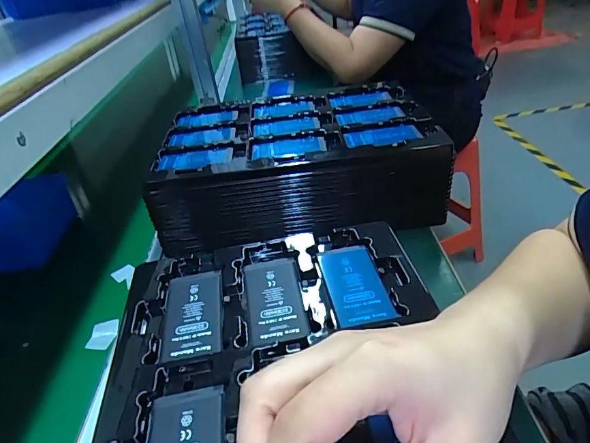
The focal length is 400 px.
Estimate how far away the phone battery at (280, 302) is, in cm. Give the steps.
Edges: (265, 262), (281, 341)
True size ≈ 6.3 cm
Size in pixels = √((281 − 265)² + (341 − 262)²) = 81 px
Distance = focal length × true size / size in pixels = 400 × 6.3 / 81 = 31.1 cm
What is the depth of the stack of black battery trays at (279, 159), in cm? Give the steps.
Edges: (144, 187), (453, 148)
True size ≈ 41.6 cm
Size in pixels = √((453 − 144)² + (187 − 148)²) = 311 px
Distance = focal length × true size / size in pixels = 400 × 41.6 / 311 = 53.5 cm
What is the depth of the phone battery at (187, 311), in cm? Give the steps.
Edges: (191, 275), (191, 357)
True size ≈ 6.3 cm
Size in pixels = 357 − 275 = 82 px
Distance = focal length × true size / size in pixels = 400 × 6.3 / 82 = 30.7 cm
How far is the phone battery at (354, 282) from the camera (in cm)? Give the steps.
Edges: (345, 247), (369, 323)
True size ≈ 6.3 cm
Size in pixels = √((369 − 345)² + (323 − 247)²) = 80 px
Distance = focal length × true size / size in pixels = 400 × 6.3 / 80 = 31.5 cm
